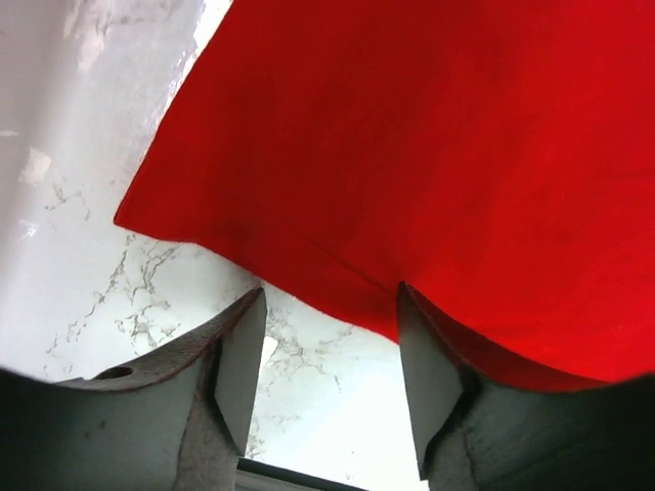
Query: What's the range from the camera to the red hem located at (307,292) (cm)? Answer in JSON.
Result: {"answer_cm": 15.1}
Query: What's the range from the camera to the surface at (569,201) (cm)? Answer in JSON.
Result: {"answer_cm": 14.5}
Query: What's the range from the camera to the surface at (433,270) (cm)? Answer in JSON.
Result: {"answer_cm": 15.3}
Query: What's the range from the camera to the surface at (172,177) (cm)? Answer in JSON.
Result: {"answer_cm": 12.5}
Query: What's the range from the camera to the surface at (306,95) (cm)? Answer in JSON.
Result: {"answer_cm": 12.0}
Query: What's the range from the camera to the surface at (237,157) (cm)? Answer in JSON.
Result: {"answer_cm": 12.5}
